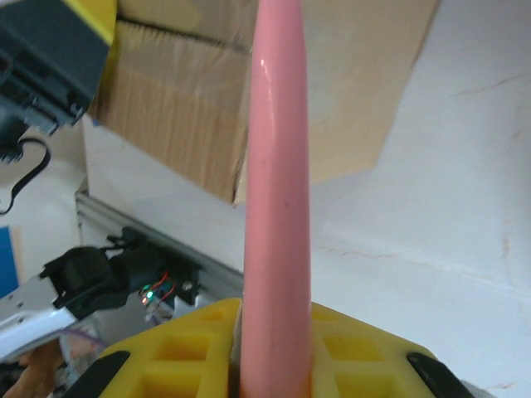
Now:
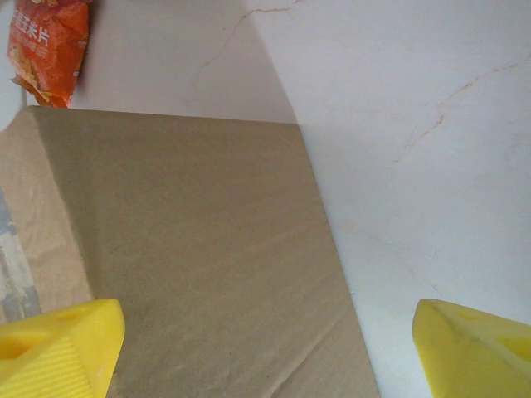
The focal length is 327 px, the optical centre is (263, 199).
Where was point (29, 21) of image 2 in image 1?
out of view
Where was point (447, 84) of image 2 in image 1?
out of view
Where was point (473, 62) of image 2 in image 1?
out of view
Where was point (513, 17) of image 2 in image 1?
out of view
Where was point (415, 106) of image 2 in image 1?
out of view
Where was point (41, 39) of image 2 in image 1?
out of view
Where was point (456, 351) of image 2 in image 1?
on the gripper
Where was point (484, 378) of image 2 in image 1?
on the gripper
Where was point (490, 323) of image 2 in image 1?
on the gripper
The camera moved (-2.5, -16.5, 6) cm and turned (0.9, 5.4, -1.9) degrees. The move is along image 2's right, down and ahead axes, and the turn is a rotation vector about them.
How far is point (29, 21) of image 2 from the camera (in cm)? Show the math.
Match in image 1: out of view, so can't triangulate
Estimated depth ≈ 34.5 cm
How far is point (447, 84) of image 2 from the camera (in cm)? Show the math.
Match in image 1: out of view, so can't triangulate
Estimated depth ≈ 17.4 cm
